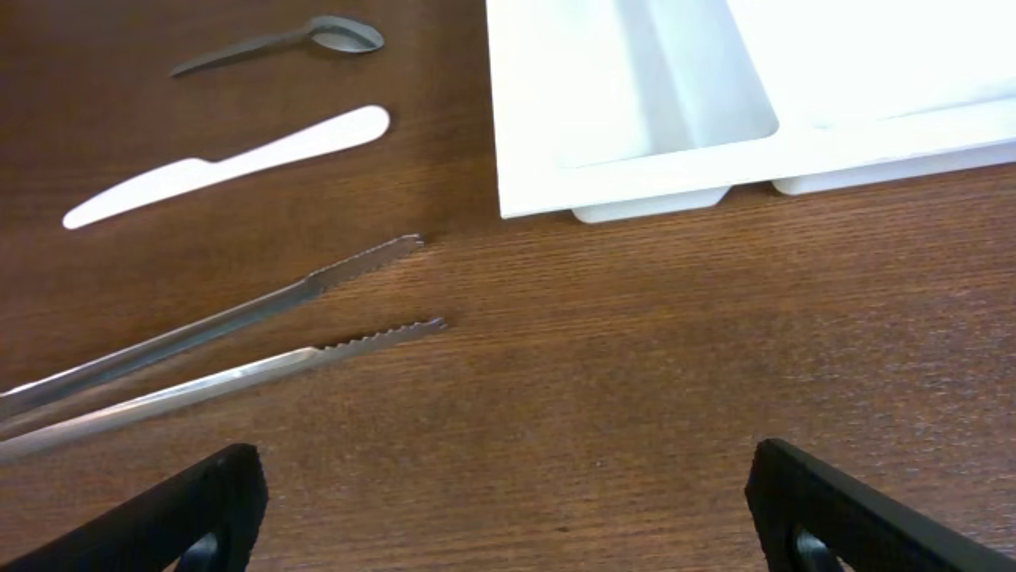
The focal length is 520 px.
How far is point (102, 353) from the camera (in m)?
0.222
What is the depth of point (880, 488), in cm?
15.3
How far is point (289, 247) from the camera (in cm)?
23.2
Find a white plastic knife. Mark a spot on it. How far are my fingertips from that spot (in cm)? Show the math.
Where the fingertips would meet: pixel (505, 470), depth: about 9.5 cm
White plastic knife: pixel (351, 129), depth: about 25.6 cm
Ahead = object depth - fingertip depth = 25.6 - 9.5 = 16.1 cm
Right of the fingertips: about -7.8 cm
Down from the fingertips: about -11.2 cm
Straight-line distance = sqrt(ahead^2 + right^2 + down^2) = sqrt(16.1^2 + (-7.8)^2 + (-11.2)^2) = 21.1 cm
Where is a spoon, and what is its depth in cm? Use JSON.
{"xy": [343, 34], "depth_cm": 28.9}
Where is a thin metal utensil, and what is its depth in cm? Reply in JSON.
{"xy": [305, 358], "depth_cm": 20.3}
